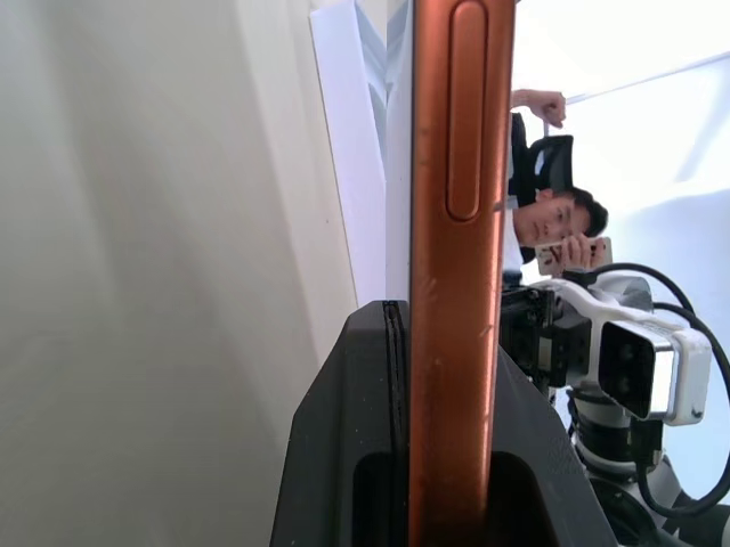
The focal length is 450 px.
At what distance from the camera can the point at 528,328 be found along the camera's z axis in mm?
262

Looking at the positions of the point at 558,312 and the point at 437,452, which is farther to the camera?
the point at 558,312

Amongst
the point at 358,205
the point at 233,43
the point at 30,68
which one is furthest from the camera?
the point at 358,205

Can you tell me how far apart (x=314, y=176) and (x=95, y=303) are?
161 millimetres

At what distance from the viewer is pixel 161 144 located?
0.138 m

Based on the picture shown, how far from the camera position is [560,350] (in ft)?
0.818

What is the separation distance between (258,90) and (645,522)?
38.6 cm

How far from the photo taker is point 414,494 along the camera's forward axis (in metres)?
0.057

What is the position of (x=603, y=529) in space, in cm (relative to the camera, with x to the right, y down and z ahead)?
(2.8, 3.0, 5.3)

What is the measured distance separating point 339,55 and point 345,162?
63mm

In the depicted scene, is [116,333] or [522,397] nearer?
[522,397]

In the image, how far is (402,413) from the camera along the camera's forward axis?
6.4 cm

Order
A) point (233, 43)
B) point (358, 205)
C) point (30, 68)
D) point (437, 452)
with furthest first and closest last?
point (358, 205), point (233, 43), point (30, 68), point (437, 452)

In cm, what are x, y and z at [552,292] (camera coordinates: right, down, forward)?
(11.3, 1.1, 27.1)

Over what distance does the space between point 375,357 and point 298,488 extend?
0.88 inches

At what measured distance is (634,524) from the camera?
1.067 ft

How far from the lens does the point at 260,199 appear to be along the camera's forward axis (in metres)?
0.190

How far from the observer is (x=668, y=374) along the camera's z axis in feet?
0.679

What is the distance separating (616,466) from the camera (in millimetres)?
335

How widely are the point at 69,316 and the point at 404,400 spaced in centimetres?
8.1

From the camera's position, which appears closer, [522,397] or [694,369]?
[522,397]

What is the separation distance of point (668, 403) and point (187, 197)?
226mm

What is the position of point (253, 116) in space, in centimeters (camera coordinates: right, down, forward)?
(-4.9, -6.9, 19.7)
